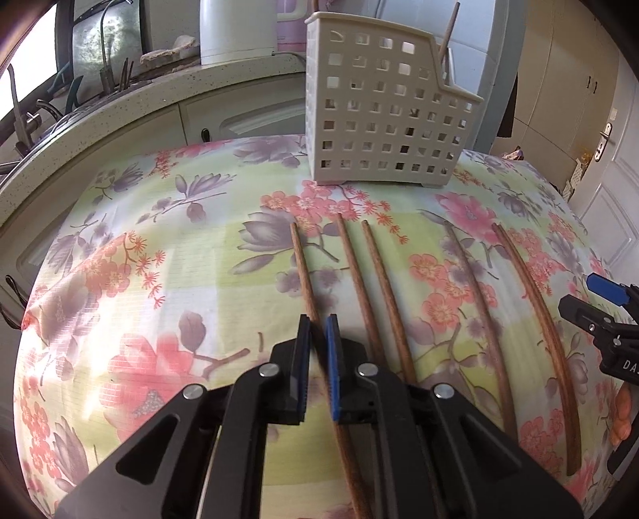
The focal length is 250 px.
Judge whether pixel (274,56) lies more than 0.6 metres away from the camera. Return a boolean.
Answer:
False
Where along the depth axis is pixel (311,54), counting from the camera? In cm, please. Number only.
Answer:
14.4
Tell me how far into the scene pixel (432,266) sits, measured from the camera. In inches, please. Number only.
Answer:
6.5
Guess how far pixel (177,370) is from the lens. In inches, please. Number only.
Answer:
4.4
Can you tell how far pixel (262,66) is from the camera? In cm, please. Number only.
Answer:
31.6
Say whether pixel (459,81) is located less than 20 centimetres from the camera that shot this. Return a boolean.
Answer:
False
